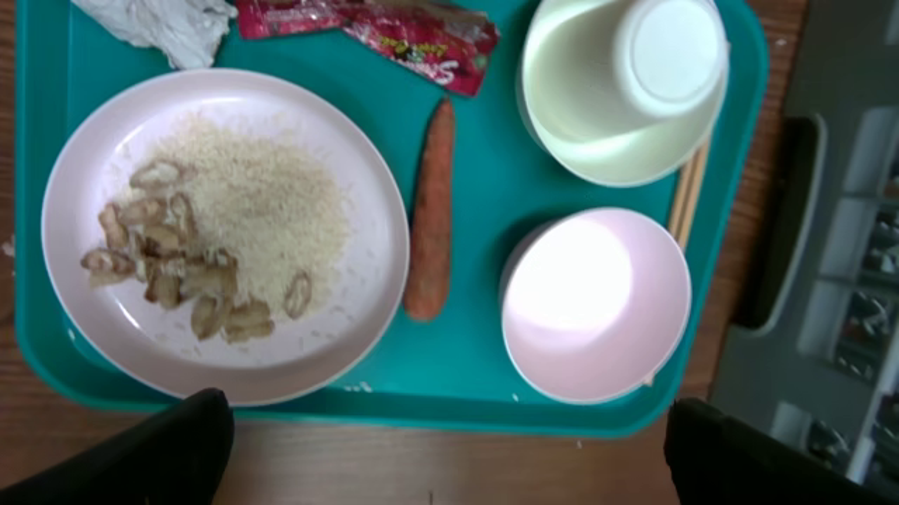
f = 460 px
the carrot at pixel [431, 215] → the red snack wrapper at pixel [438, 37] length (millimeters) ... 96
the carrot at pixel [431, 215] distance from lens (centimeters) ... 27
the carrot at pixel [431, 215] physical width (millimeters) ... 21
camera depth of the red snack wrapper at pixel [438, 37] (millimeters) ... 243
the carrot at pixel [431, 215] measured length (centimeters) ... 13
